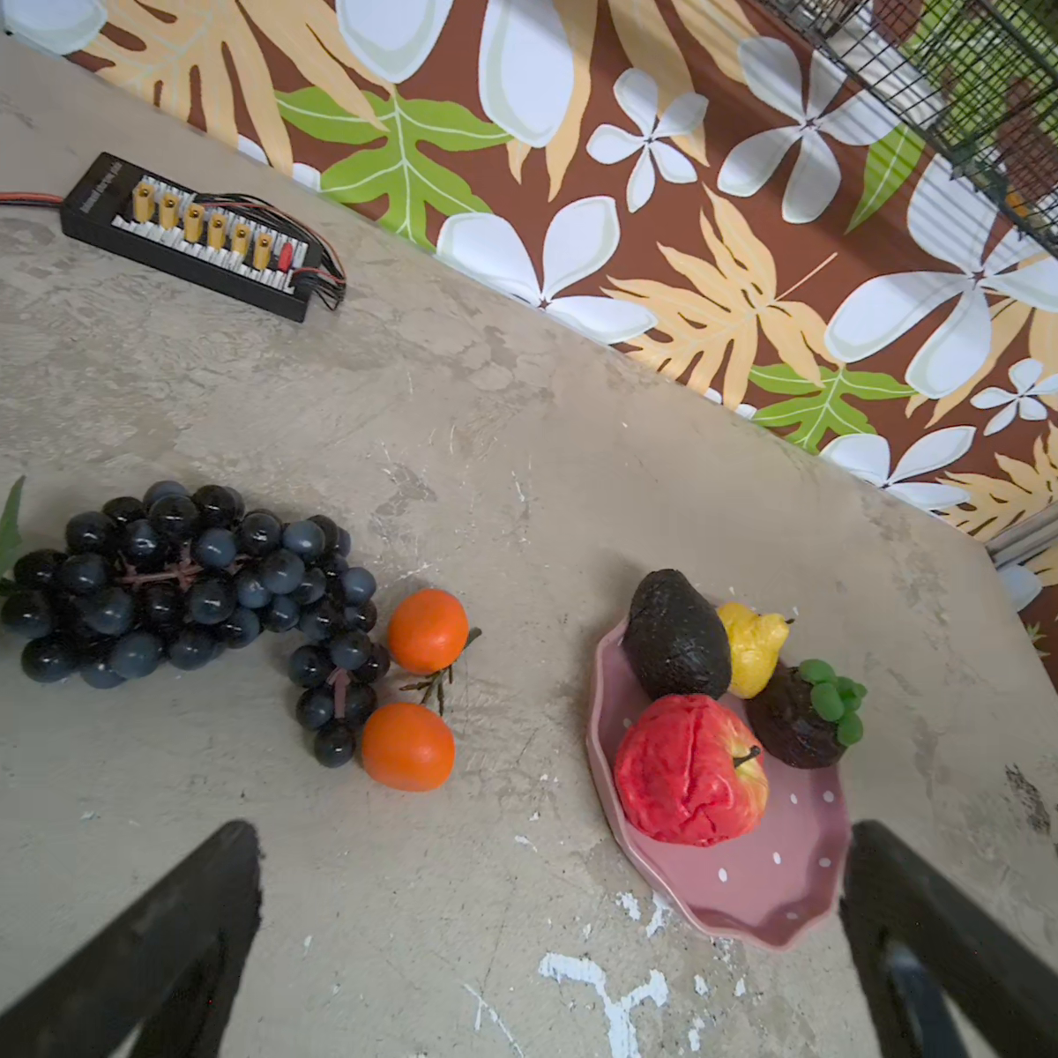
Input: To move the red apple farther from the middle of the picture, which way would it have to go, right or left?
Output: Right.
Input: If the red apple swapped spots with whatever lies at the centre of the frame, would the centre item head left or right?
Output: Right.
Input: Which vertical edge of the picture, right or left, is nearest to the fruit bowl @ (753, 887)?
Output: Right.
